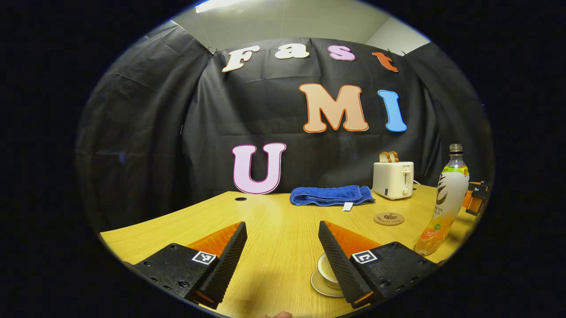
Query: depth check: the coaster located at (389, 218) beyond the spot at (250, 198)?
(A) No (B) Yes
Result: (A) No
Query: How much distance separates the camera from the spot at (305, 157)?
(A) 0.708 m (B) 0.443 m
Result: (A) 0.708 m
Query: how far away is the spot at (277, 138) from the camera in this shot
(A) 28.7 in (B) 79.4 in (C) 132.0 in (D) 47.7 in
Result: (A) 28.7 in
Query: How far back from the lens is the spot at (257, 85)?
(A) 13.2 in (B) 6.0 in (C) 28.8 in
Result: (C) 28.8 in
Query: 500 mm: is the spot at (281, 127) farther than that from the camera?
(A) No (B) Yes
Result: (B) Yes
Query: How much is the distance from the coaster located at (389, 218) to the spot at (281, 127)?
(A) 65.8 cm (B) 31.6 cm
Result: (A) 65.8 cm
